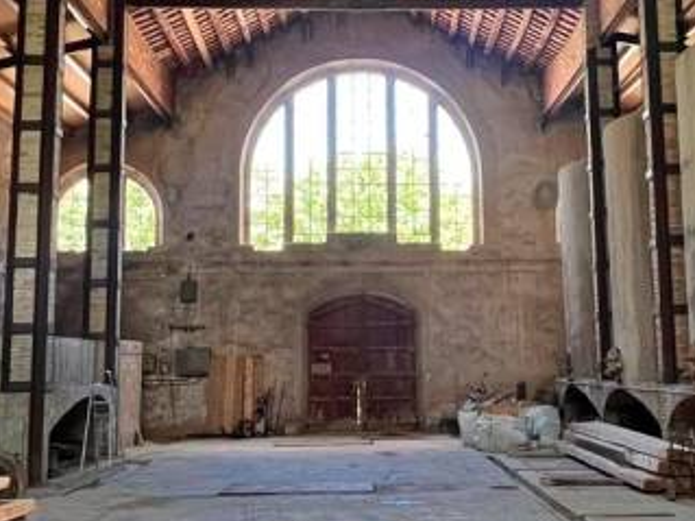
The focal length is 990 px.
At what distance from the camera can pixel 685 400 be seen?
12.5 metres

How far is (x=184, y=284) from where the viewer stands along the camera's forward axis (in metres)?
24.5

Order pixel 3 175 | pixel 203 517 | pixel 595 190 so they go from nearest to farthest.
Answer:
pixel 203 517, pixel 595 190, pixel 3 175

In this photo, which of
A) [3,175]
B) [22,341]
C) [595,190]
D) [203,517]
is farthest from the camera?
[3,175]

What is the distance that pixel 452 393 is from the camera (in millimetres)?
24194

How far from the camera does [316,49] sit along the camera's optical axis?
25.2 metres

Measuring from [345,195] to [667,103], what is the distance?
38.8 ft

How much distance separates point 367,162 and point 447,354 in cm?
521

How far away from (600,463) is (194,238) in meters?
13.8

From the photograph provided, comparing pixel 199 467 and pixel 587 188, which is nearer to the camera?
pixel 199 467

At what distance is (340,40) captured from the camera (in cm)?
2521

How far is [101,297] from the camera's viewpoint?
18989 mm

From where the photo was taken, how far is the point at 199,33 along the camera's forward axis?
76.5 feet

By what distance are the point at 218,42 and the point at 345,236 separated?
5.75 meters

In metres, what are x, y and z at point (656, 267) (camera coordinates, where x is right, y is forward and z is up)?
(4.46, 14.18, -0.09)

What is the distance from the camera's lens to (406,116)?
83.3 ft

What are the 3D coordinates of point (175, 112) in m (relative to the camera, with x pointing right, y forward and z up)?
(-4.34, 25.20, 3.76)

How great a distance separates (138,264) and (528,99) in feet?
34.8

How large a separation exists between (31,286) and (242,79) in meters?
11.5

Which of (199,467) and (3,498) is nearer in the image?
(3,498)

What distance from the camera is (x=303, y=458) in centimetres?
1753

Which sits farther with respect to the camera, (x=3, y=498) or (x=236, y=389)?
(x=236, y=389)

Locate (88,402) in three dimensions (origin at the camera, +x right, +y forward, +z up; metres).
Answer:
(-4.13, 16.33, -2.24)
